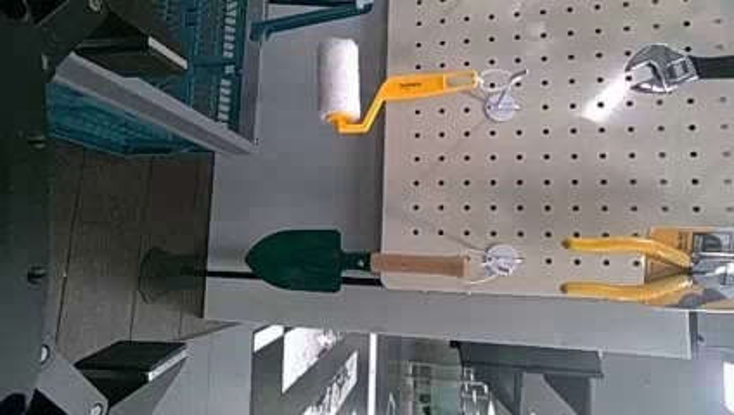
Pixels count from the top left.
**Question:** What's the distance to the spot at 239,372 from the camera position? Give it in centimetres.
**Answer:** 201.6 cm.

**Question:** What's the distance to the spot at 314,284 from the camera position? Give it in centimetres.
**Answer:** 36.4 cm.

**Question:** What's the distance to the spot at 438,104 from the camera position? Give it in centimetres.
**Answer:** 44.8 cm.

